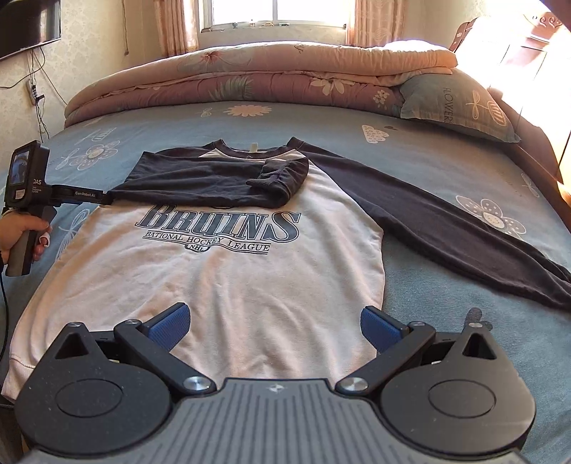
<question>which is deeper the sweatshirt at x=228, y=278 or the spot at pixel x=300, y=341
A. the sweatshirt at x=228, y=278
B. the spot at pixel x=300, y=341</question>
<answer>A.</answer>
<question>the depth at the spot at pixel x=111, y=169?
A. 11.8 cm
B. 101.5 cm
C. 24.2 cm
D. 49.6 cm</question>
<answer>D.</answer>
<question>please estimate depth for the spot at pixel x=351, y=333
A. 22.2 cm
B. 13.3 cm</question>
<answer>A.</answer>
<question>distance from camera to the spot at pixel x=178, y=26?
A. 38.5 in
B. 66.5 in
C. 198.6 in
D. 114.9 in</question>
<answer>B.</answer>
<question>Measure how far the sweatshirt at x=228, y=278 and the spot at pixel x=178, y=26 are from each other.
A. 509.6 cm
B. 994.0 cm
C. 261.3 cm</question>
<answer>C.</answer>
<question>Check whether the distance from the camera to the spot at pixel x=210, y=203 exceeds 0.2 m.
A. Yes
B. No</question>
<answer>A.</answer>
